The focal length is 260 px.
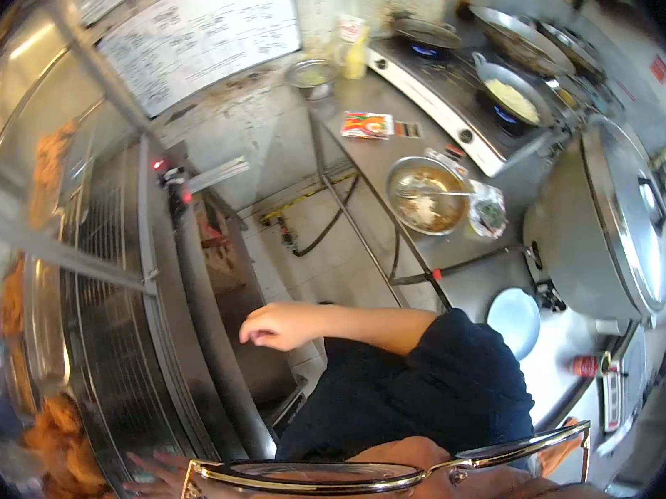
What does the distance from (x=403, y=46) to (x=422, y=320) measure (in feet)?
3.14

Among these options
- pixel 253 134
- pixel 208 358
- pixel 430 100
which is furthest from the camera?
pixel 253 134

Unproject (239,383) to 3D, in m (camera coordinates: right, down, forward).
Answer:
(-0.223, 0.321, 0.527)

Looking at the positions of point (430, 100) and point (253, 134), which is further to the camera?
point (253, 134)

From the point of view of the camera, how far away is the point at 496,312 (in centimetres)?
53.2

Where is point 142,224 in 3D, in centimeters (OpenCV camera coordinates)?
(-44.2, -5.9, 47.5)

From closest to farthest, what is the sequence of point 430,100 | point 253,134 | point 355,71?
point 430,100 < point 355,71 < point 253,134

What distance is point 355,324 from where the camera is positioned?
351mm

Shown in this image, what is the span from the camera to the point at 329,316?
1.154ft

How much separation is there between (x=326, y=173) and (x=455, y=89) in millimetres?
901

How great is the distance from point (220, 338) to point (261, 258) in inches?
34.90

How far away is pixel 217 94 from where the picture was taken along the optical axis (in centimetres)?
71.5

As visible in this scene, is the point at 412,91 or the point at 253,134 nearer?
the point at 412,91

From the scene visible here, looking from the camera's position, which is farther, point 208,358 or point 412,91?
point 412,91

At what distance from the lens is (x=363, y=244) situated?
4.340 feet

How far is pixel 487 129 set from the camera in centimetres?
59.0

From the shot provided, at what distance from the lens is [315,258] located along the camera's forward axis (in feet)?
4.60

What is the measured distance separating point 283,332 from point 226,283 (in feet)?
2.41

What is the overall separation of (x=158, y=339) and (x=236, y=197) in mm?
910

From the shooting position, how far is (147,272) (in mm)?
440

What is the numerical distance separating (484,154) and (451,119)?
5.67 inches

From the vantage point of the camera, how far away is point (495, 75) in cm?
53.6

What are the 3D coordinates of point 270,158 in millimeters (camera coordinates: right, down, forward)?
(-295, -435, 1146)
